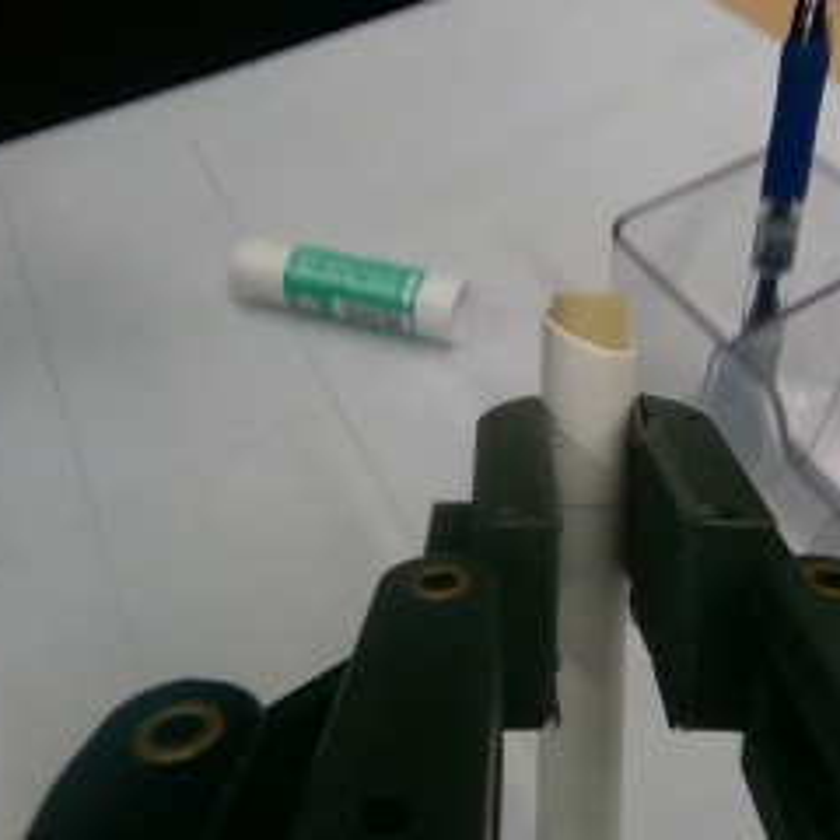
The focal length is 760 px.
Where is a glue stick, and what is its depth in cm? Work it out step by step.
Pixel: (348, 288)
Endpoints: (339, 324), (354, 252)
Apparent size = sqrt((354 - 339)^2 + (324 - 252)^2) = 74 px
Real size: about 2.9 cm
Distance from the camera = focal length * real size / apparent size = 760 * 2.9 / 74 = 29.8 cm
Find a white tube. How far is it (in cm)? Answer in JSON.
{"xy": [586, 421], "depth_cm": 9.0}
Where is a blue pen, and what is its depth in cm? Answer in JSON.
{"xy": [792, 145], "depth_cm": 19.1}
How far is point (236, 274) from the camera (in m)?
0.305
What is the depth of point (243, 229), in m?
0.348
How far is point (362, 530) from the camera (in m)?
0.257
